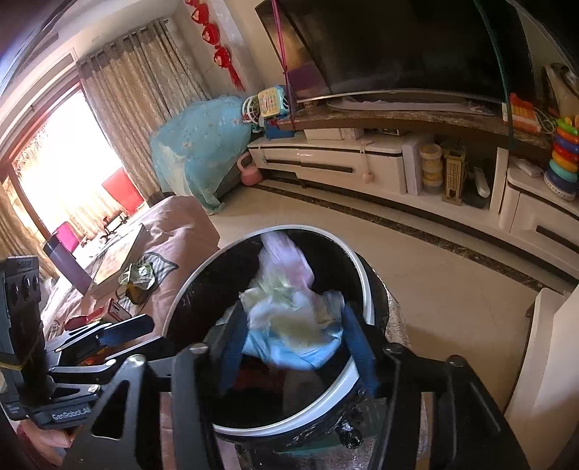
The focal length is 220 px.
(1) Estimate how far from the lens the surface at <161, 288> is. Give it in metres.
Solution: 0.27
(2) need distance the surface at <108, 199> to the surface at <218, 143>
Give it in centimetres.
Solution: 230
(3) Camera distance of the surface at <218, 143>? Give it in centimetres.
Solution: 133
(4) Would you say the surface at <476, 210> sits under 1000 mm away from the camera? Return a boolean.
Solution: true
